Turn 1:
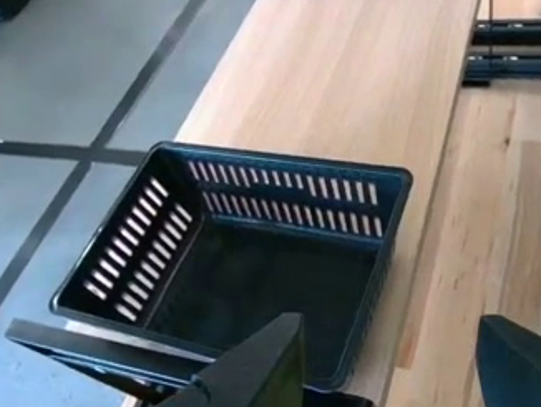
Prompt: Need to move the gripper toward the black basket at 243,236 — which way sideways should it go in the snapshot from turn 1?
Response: left

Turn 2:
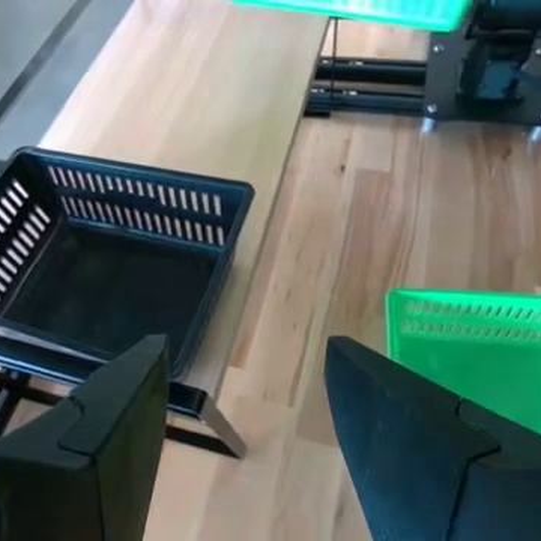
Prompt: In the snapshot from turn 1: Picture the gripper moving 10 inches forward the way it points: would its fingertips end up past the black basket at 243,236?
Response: yes

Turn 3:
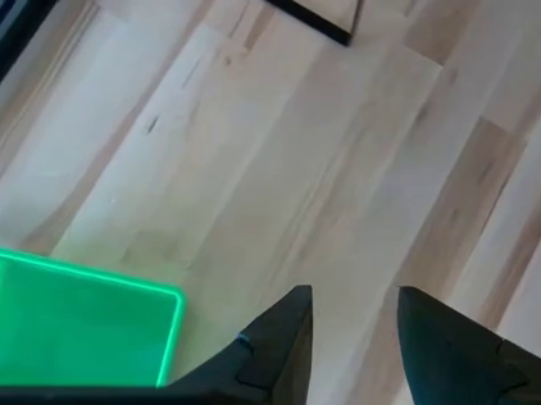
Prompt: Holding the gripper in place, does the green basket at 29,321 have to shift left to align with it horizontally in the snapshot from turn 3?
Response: no

